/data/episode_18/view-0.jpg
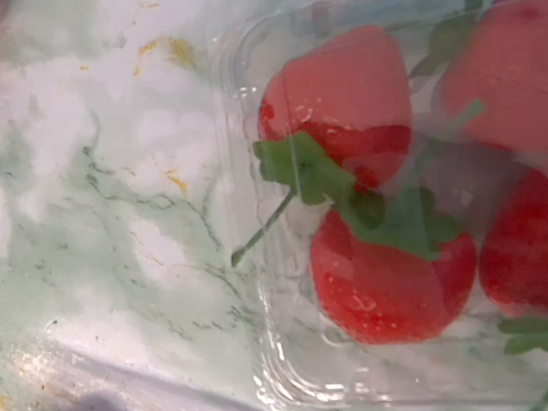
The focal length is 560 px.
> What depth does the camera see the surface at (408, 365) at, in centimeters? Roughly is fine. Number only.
19
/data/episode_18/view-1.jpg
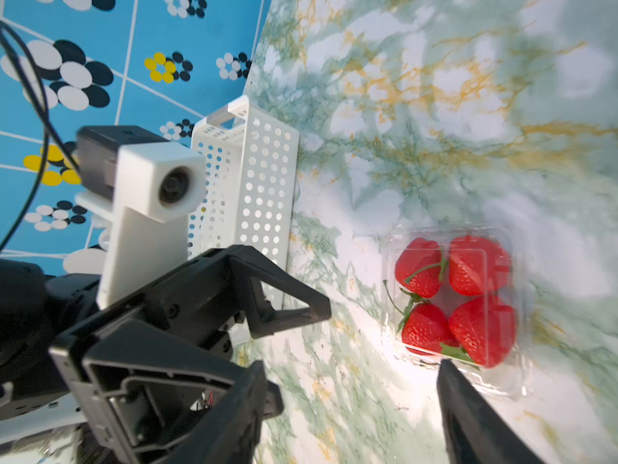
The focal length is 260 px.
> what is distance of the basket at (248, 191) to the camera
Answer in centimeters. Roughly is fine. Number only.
33
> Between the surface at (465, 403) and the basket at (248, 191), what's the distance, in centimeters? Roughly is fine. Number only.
30
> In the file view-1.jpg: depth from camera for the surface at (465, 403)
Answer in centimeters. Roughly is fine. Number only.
7
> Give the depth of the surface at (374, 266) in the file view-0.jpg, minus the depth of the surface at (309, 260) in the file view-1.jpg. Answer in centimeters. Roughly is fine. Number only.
-19
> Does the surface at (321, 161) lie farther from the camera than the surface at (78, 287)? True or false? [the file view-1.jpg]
True
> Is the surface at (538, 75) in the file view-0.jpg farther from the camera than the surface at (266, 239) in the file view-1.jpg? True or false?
False
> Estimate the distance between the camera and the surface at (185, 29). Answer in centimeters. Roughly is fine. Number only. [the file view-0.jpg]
19
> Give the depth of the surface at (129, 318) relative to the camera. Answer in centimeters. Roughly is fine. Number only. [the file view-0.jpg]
20
